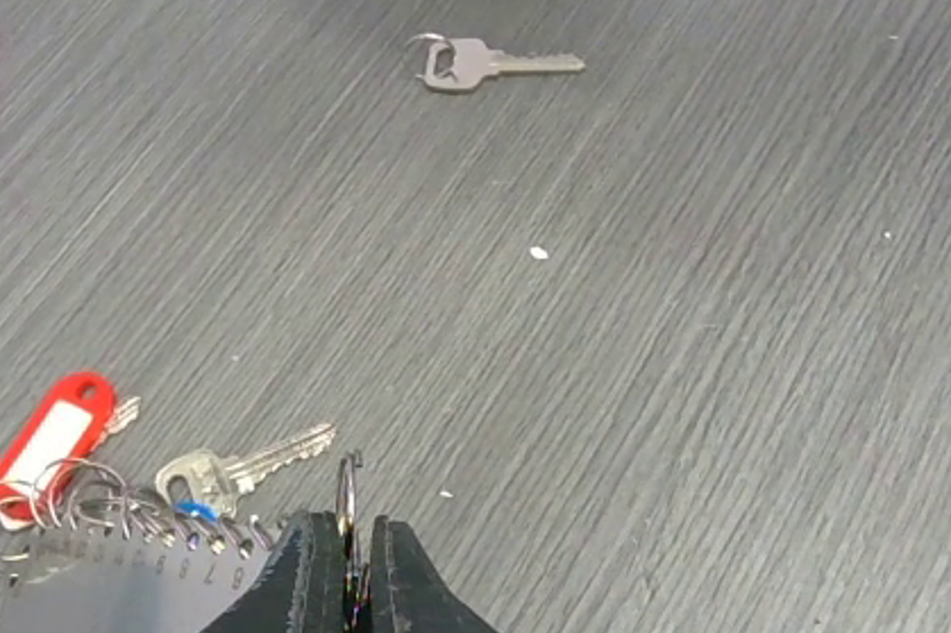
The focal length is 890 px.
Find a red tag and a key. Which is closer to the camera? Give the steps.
Red tag: at (66, 423), depth: about 26.4 cm
Key: at (475, 64), depth: about 30.1 cm
Depths: 26.4 < 30.1
Closer to the camera: red tag
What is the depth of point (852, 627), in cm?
20.7
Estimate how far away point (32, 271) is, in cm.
29.7
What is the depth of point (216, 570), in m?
0.234
